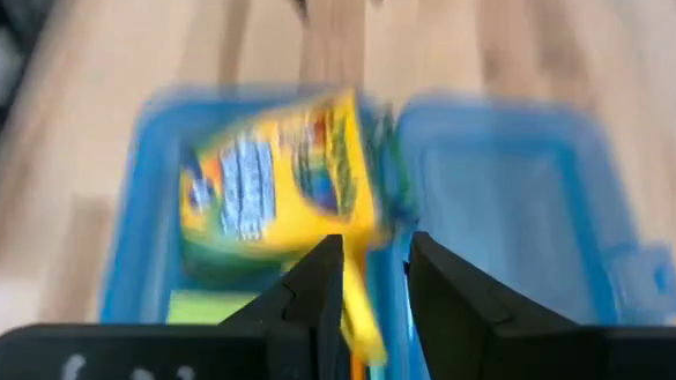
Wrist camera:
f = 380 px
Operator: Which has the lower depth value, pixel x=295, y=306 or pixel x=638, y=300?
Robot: Pixel x=295, y=306 is closest.
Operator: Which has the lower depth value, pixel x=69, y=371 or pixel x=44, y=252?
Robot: Pixel x=69, y=371 is closest.
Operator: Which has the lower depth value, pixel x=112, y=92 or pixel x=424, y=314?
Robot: Pixel x=424, y=314 is closest.
